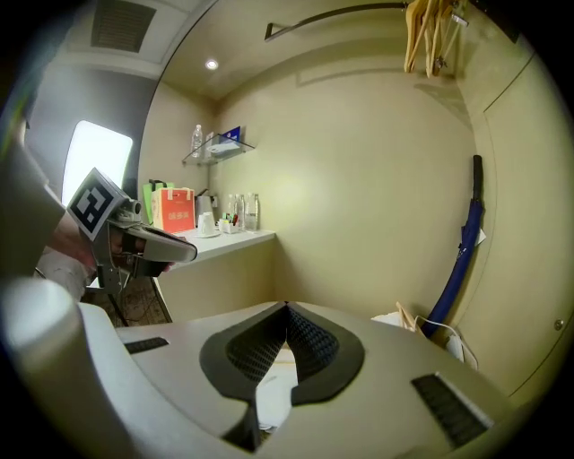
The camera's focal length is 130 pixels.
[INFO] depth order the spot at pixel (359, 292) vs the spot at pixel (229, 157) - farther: spot at pixel (229, 157)
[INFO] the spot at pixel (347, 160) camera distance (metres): 0.494
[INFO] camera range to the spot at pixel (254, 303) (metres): 0.662
